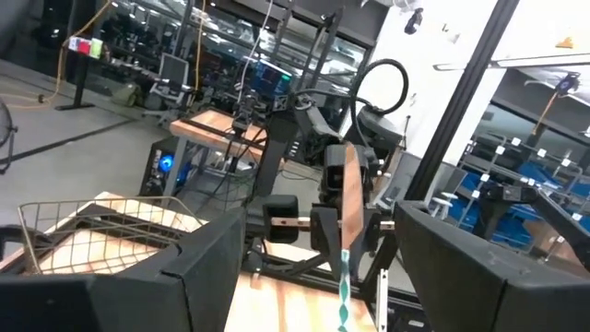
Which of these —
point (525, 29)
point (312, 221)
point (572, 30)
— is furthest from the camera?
point (525, 29)

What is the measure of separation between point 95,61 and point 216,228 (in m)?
4.697

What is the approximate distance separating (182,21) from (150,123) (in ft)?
5.273

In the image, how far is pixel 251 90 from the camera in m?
3.470

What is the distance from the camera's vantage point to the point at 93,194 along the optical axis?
2.347 metres

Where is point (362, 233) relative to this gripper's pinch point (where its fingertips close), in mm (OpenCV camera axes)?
(58, 48, 201)

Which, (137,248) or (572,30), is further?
(572,30)

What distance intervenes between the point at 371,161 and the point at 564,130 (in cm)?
557.8

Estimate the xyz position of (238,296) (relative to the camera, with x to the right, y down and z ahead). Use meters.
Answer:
(-0.128, 0.279, 0.650)

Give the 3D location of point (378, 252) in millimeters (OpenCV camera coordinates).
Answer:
(217, 221, 792)

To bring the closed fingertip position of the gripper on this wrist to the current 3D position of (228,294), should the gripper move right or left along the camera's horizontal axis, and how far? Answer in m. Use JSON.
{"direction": "left", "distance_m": 0.030}

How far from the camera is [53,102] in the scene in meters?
3.830

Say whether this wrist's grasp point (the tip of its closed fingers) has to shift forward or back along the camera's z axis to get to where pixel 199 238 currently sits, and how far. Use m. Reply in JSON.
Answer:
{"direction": "back", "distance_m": 0.031}

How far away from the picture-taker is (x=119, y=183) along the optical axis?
2615 millimetres

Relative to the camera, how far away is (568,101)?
4331 mm

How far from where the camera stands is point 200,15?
448.1cm

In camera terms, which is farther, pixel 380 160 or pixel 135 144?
pixel 135 144

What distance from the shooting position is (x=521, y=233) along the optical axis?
3.974m

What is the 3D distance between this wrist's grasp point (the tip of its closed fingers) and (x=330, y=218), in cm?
21.7

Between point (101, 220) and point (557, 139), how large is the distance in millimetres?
5700

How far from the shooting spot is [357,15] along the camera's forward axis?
16.376 feet

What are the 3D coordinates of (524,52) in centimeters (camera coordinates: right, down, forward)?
(222.3, -114.3, 288.4)

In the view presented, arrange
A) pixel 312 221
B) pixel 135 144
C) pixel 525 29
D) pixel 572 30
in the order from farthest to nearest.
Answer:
pixel 135 144 > pixel 525 29 > pixel 572 30 > pixel 312 221

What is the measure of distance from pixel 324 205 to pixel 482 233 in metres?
0.697

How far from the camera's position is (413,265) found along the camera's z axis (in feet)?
0.306

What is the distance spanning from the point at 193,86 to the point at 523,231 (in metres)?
5.004

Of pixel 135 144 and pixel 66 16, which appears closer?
pixel 135 144
